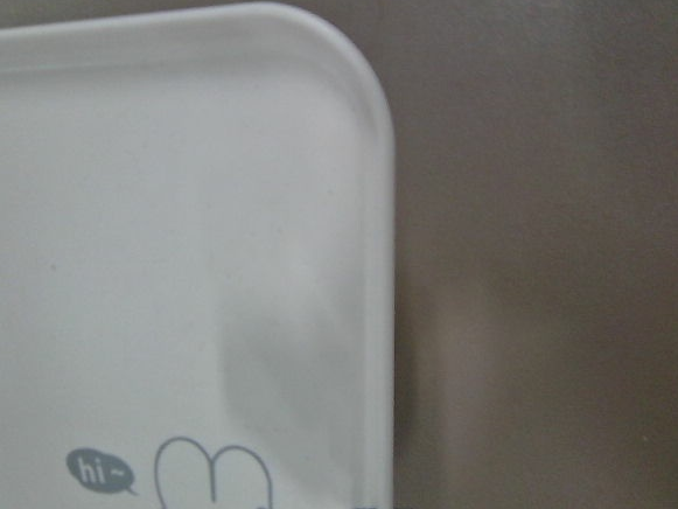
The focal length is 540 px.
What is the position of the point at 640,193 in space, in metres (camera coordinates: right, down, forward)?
(0.126, -0.026, 0.226)

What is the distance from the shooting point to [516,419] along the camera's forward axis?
24.8 centimetres

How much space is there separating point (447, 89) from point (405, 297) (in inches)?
3.97

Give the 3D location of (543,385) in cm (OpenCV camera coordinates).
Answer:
(9.2, 5.9, 24.3)

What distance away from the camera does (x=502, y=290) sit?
0.248m

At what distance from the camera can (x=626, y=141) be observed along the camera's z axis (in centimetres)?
22.7

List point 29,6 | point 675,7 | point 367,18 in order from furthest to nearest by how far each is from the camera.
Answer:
point 29,6 → point 367,18 → point 675,7

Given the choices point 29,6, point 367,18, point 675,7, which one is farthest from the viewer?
point 29,6

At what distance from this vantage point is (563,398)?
24.1 centimetres

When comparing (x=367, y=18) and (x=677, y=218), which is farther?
(x=367, y=18)

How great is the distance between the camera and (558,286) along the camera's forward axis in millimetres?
239

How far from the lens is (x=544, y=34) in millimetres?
237

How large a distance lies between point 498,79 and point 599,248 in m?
0.087

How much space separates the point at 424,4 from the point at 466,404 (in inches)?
7.52

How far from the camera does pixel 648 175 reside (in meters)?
0.225

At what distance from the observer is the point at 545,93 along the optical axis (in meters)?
0.238

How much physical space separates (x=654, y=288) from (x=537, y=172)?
69 mm

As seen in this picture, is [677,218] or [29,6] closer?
[677,218]

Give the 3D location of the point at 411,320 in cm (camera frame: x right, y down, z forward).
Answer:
(3.5, 3.2, 26.2)

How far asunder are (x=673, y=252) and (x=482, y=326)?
84 millimetres

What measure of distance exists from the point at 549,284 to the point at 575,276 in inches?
0.46

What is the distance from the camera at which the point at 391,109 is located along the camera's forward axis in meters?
0.263

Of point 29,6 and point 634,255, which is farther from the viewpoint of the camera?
point 29,6
